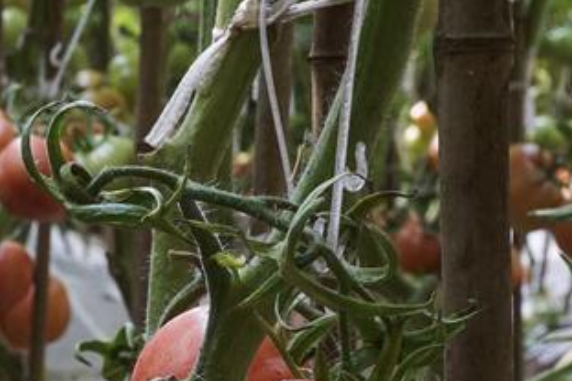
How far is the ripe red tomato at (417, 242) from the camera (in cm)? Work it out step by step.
Opposite edges: (415, 216), (415, 275)
Actual size ≈ 9.6 cm
Size in the image = 275 − 216 = 59 px
Focal length ≈ 1910 px
Distance from the camera = focal length × actual size / size in the image = 1910 × 9.6 / 59 = 310.8 cm
